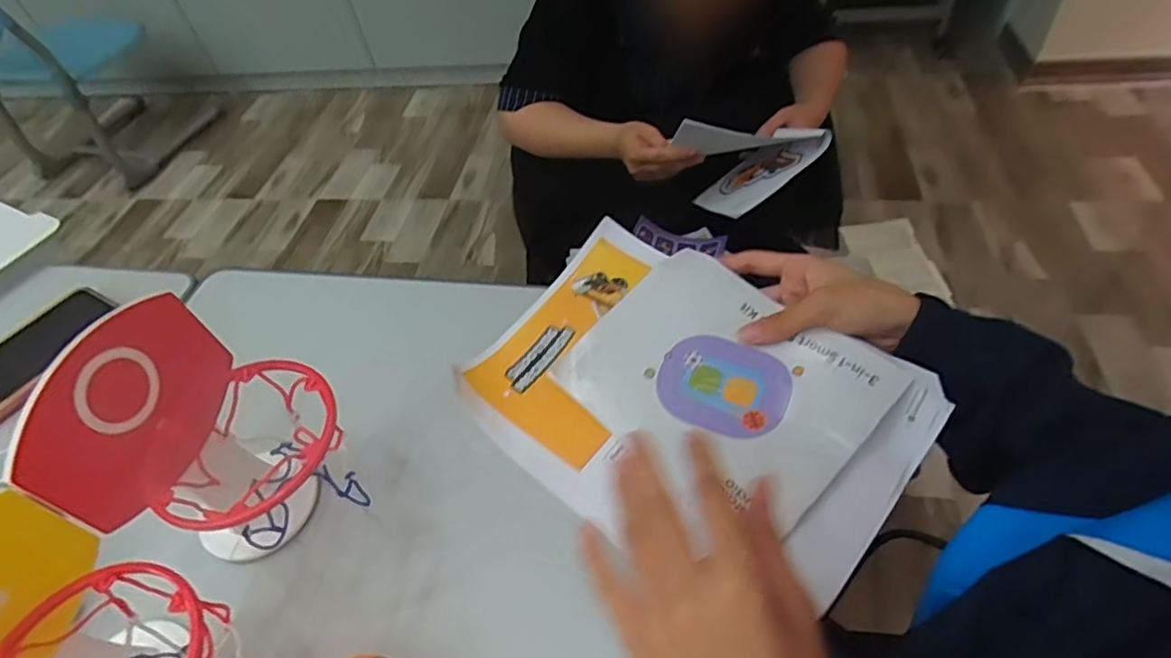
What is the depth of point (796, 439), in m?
0.416
